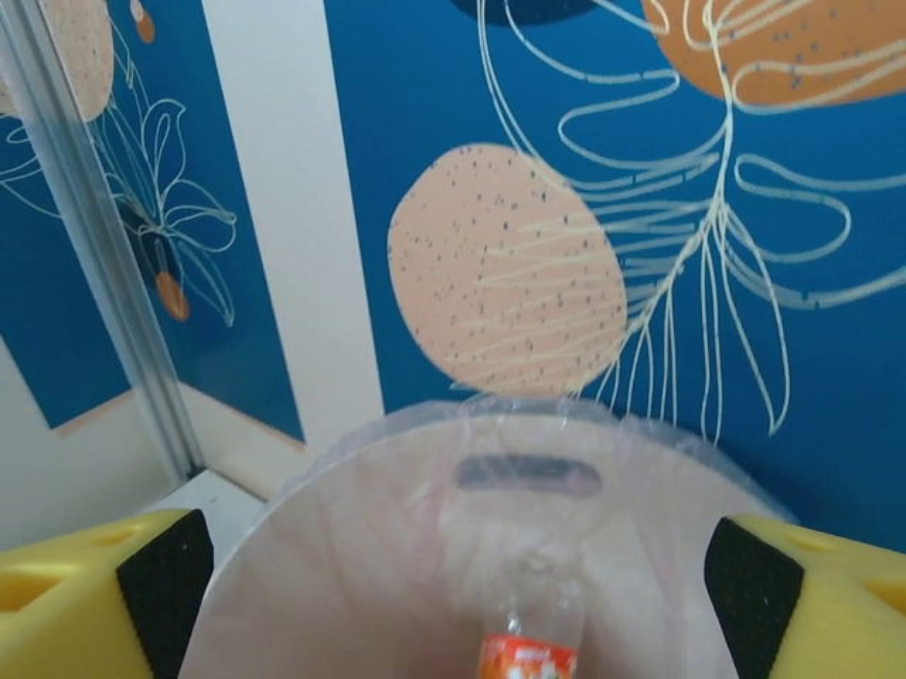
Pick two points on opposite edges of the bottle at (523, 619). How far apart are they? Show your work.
Real size ≈ 6.1 cm
Opposite edges: (486, 615), (582, 626)
Size in the image = √((582 − 486)² + (626 − 615)²) = 97 px
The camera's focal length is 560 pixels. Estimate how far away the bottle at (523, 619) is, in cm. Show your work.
Distance from the camera = focal length × real size ÷ size in the image = 560 × 6.1 ÷ 97 = 35.2 cm
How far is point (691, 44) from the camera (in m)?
0.235
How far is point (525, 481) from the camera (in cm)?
33.4
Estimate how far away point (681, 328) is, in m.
0.291
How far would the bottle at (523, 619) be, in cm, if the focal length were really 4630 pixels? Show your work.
Distance from the camera = focal length × real size ÷ size in the image = 4630 × 6.1 ÷ 97 = 291.2 cm
